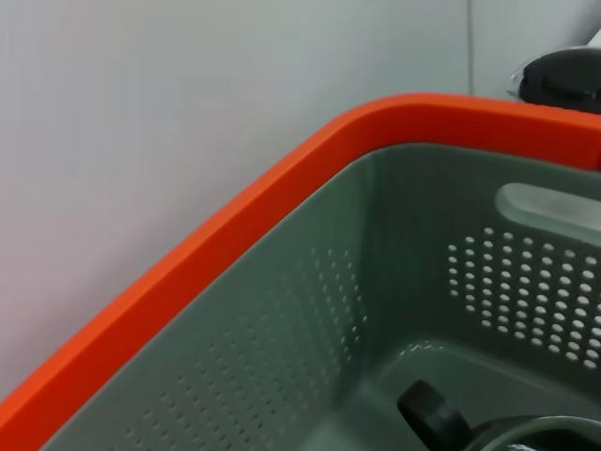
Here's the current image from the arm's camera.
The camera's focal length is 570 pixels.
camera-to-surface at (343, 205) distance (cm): 30.1
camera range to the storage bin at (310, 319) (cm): 32.1
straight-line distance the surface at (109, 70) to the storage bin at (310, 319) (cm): 17.0
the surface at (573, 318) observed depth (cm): 31.2
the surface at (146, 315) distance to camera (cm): 23.5
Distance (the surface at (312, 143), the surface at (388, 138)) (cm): 4.3
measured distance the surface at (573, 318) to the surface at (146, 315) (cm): 22.5
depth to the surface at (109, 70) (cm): 21.9
